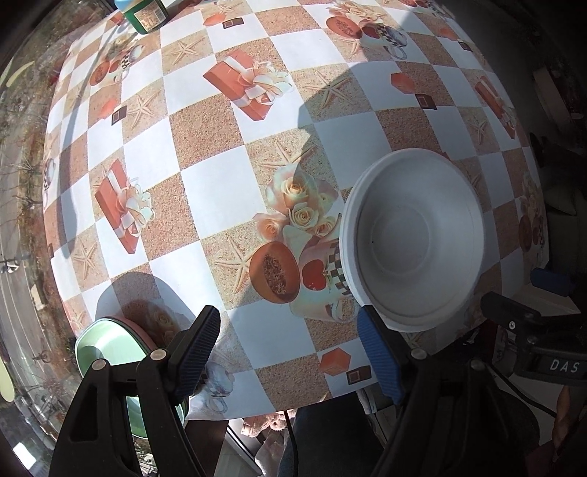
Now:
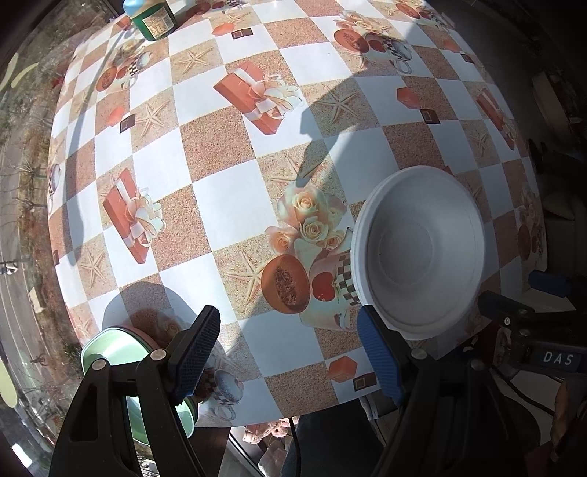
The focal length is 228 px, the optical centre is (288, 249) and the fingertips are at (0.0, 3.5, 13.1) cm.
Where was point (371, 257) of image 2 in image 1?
[362, 244]
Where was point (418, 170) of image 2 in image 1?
[412, 152]
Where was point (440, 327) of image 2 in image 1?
[438, 318]
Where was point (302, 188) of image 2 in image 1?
[291, 173]
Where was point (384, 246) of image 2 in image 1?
[377, 233]
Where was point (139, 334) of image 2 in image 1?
[130, 326]
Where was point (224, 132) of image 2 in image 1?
[213, 120]
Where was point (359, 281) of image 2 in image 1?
[349, 270]
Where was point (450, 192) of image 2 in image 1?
[447, 177]
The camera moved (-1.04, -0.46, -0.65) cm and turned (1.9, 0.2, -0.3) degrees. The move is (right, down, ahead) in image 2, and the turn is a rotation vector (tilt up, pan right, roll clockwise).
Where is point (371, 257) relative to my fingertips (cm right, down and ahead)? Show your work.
In image 1: (362, 244)
Lens distortion: small
Corrected for the turn = (362, 244) rotated by (-1.9, -0.2, 0.3) degrees = (361, 252)
Parallax in x = 361 - 371 = -10 px
Pixels from centre = 361 - 288 = 73 px
Depth = (focal length * move right - pixels from centre * move ahead) / parallax = (228 * (-1.04) - 73 * (-0.65)) / (-10) = (-237.12 - (-47.45)) / (-10) = -189.67 / (-10) = 19.0 cm
Right of the camera ≈ 7.3 cm
Down from the camera ≈ 0.7 cm
From the fingertips = (right, down, depth) - fingertips = (7.3, 0.7, 19.0) - (0.0, 3.5, 13.1) = (7.3, -2.8, 5.9) cm
Would the fingertips close on that exact spot? no
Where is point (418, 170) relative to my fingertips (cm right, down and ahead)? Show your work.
In image 1: (412, 152)
Lens distortion: too large to triangulate
Depth by eye ≈ 15.7 cm
Right of the camera ≈ 10.7 cm
Down from the camera ≈ -6.5 cm
From the fingertips = (right, down, depth) - fingertips = (10.7, -6.5, 15.7) - (0.0, 3.5, 13.1) = (10.7, -10.0, 2.6) cm
Would the fingertips close on that exact spot? no
